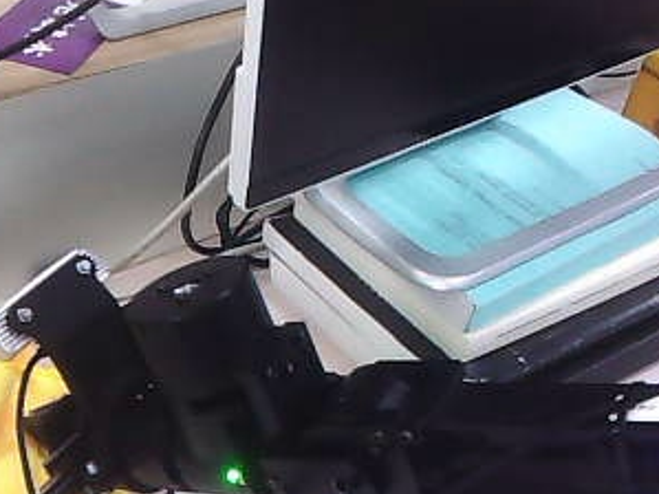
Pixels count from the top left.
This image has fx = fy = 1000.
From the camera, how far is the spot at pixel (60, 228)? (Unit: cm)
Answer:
69.3 centimeters
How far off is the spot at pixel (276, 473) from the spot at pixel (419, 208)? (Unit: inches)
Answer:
11.6 inches
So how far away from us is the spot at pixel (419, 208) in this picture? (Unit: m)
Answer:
0.686 meters
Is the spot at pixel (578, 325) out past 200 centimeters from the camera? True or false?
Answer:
false
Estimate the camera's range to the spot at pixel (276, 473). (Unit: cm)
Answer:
43.1 centimeters
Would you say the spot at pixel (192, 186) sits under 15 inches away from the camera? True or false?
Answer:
false
